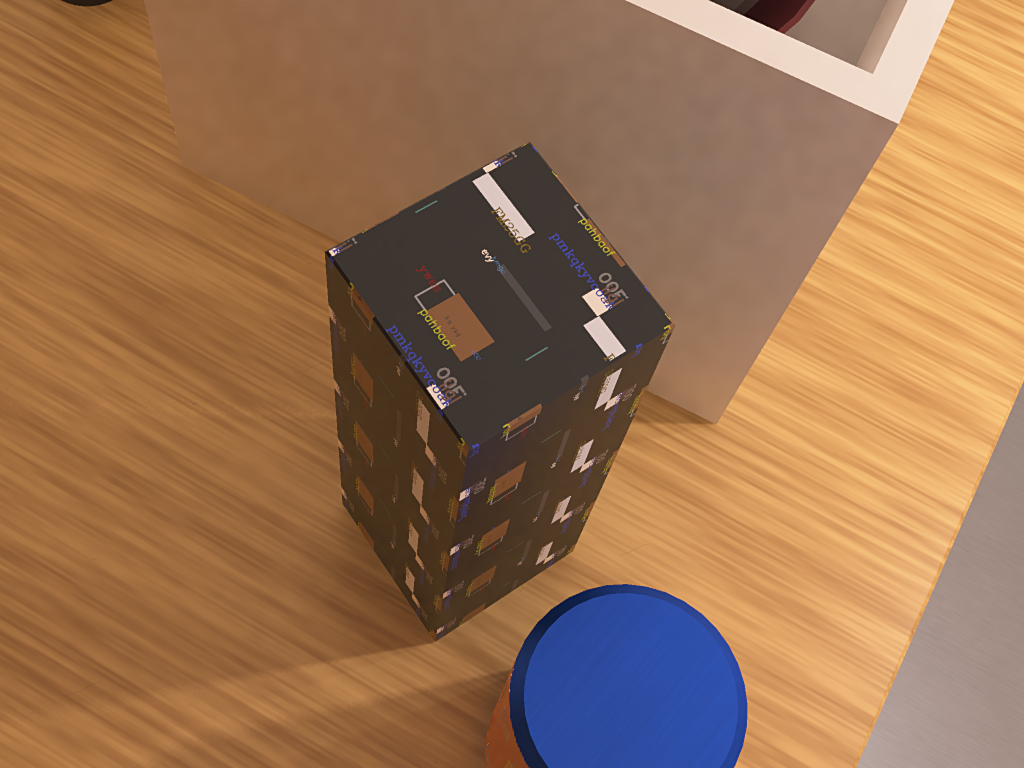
the spot at pixel (95, 547) depth	0.529 metres
farther-by the spot at pixel (101, 330) vs the box @ (483, 381)	0.221 metres
Euclidean distance the box @ (483, 381) to the spot at pixel (95, 547)	0.249 metres
estimated depth of the spot at pixel (467, 283)	0.356 metres
the spot at pixel (682, 52) depth value	0.390 metres
